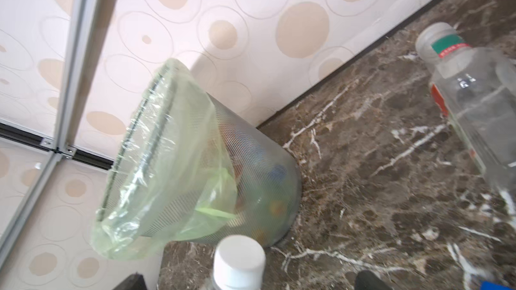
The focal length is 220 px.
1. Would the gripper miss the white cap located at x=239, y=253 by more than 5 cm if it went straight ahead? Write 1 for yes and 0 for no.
0
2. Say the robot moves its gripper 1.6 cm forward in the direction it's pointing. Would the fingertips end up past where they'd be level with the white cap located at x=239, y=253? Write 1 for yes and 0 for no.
0
